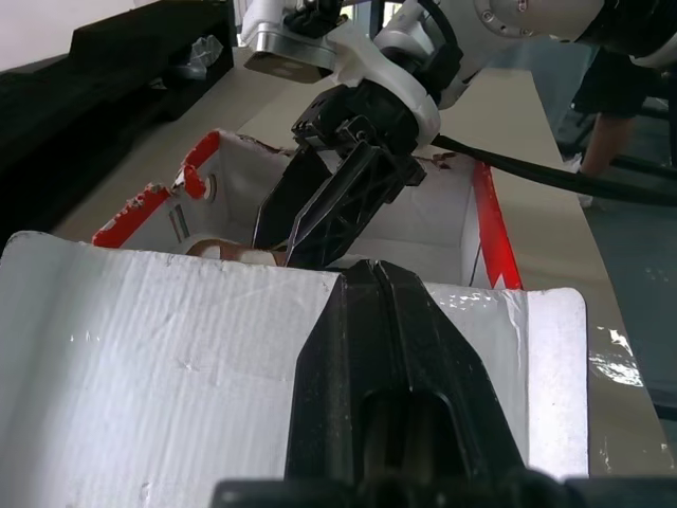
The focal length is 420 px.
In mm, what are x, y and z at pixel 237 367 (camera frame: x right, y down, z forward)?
(-31, 34, 125)

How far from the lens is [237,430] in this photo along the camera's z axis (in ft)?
0.383

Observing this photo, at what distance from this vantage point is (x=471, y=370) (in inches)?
2.47

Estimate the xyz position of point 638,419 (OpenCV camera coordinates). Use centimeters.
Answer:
(14.8, 8.1, 20.3)

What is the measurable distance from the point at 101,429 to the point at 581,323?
14.5cm

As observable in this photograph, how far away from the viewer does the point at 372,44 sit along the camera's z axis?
20.0 cm

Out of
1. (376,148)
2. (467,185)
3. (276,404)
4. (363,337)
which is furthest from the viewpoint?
(467,185)

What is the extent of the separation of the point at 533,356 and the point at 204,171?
21.9 centimetres

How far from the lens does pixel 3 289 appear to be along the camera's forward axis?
0.138 m

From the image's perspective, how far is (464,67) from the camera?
0.737 feet

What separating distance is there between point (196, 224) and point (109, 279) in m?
0.121

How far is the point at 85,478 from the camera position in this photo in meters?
0.114

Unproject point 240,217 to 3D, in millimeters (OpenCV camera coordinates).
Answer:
(-72, -29, 306)

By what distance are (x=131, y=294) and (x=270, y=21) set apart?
12.7 centimetres

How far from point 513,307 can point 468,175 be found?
14.4 centimetres

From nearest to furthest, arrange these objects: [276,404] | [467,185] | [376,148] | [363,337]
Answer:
[363,337], [276,404], [376,148], [467,185]

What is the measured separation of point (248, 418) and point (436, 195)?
7.77 inches

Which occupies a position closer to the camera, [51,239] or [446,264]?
[51,239]

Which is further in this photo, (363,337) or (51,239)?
(51,239)

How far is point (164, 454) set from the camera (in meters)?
0.115

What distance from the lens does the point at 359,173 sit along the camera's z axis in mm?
188

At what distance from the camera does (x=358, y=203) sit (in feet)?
0.630

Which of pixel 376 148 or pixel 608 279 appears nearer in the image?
pixel 376 148
